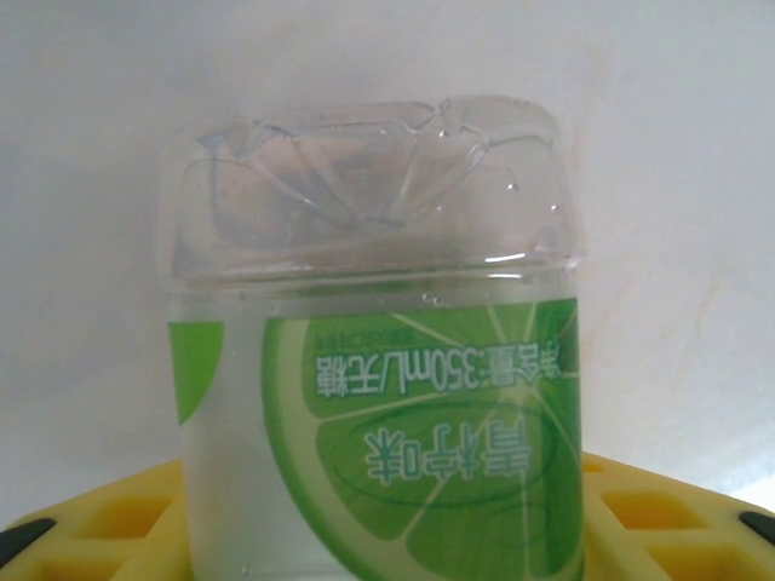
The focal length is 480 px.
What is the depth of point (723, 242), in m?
0.102
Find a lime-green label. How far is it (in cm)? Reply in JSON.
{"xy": [424, 426], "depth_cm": 5.6}
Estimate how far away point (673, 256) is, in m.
0.102
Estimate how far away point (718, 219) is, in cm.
10.1
